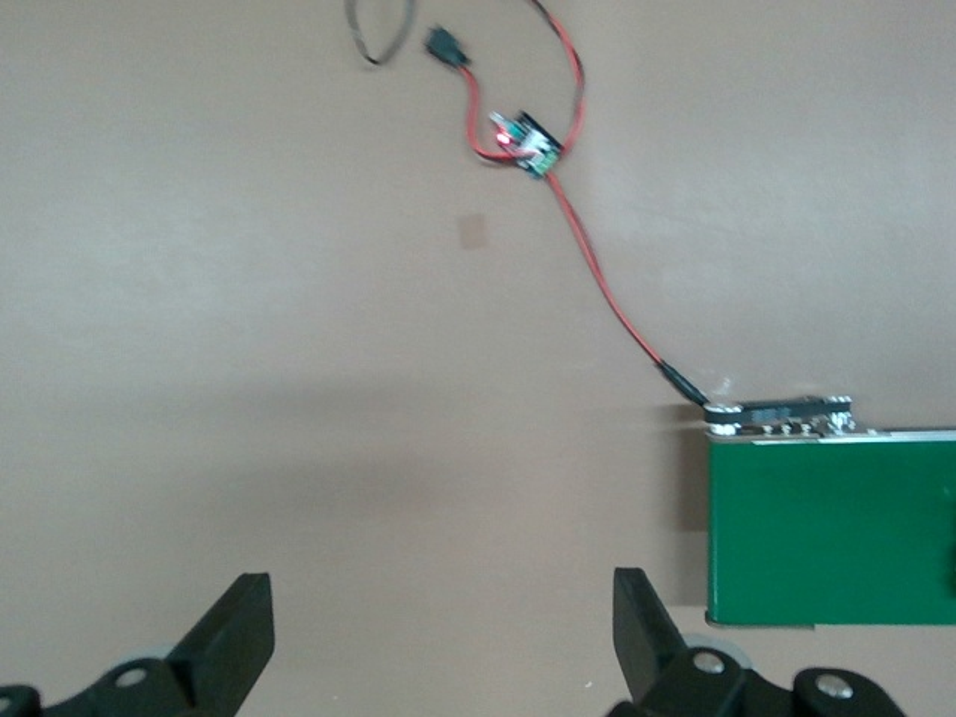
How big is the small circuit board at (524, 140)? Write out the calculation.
Actual size ≈ 6.8 cm
Edges: (496, 112), (551, 167)
Size in the image = sqrt((551 - 496)^2 + (167 - 112)^2) = 78 px
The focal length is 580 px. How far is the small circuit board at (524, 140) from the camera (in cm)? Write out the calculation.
Distance from the camera = focal length * actual size / size in the image = 580 * 6.8 / 78 = 50.6 cm
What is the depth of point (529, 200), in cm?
50.3
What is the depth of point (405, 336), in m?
0.525
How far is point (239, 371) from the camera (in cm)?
54.1
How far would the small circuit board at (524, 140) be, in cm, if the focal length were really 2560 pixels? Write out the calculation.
Distance from the camera = focal length * actual size / size in the image = 2560 * 6.8 / 78 = 223.2 cm
